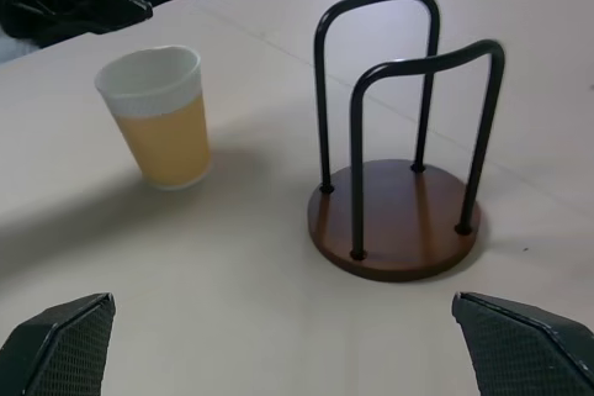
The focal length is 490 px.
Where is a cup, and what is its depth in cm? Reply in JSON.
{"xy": [164, 112], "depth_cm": 32.4}
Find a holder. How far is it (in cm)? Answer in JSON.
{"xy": [397, 233], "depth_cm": 28.6}
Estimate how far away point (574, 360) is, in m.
0.069
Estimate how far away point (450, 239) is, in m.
0.276
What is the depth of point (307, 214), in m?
0.319
